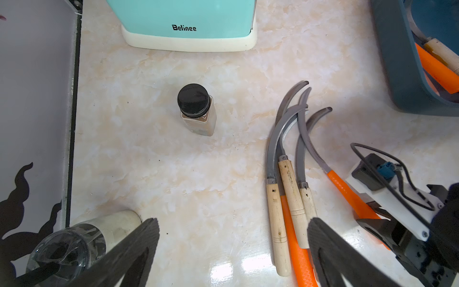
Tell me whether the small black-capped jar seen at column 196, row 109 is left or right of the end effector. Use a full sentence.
The small black-capped jar seen at column 196, row 109 lies to the gripper's left.

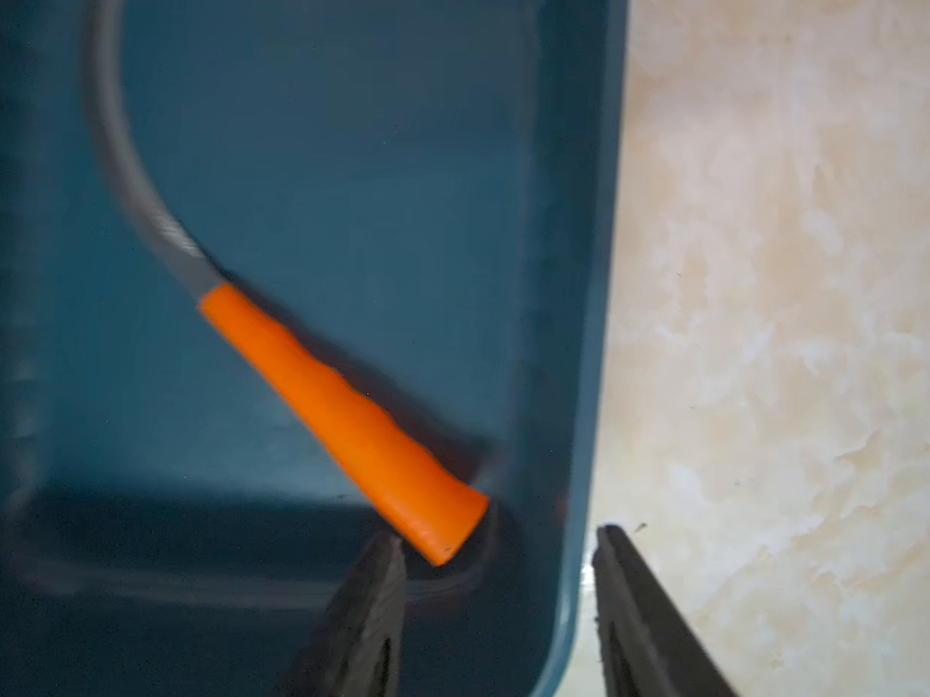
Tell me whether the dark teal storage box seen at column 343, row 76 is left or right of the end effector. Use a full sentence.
The dark teal storage box seen at column 343, row 76 lies to the gripper's left.

